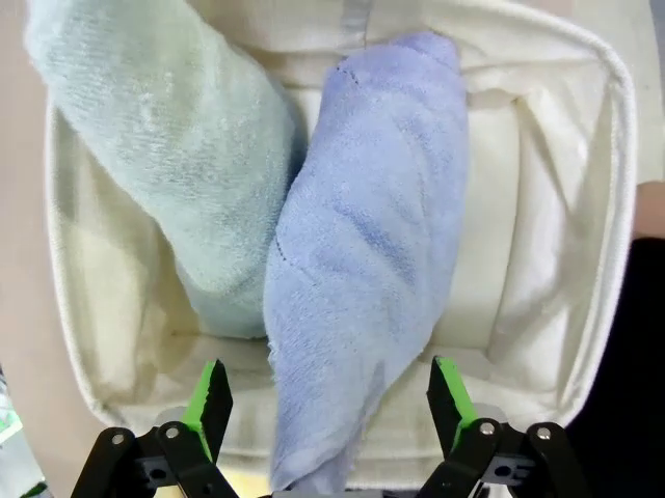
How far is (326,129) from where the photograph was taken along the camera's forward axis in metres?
0.177

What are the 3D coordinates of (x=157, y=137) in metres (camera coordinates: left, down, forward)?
(0.060, -0.041, 0.115)

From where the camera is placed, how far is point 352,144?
167 millimetres

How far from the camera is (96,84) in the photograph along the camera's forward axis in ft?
0.285

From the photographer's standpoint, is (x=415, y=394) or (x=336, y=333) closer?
(x=336, y=333)

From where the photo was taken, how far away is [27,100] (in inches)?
10.16

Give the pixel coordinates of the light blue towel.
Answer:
(364, 259)

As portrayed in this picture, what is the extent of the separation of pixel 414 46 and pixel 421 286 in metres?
0.120

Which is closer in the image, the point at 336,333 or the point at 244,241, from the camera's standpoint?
the point at 336,333

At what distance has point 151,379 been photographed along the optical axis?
201mm

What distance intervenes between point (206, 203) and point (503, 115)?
0.212 m

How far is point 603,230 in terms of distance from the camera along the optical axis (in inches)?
6.60

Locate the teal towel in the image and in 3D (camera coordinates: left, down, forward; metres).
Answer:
[187,146], at (0.053, -0.040, 0.126)

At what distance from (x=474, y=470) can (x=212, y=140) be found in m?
0.141

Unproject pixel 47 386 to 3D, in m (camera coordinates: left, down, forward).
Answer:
(0.320, 0.145, 0.318)

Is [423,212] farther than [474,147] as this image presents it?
No

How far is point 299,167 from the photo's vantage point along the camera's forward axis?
214 millimetres

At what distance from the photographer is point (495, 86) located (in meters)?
0.186

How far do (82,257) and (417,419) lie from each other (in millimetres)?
192
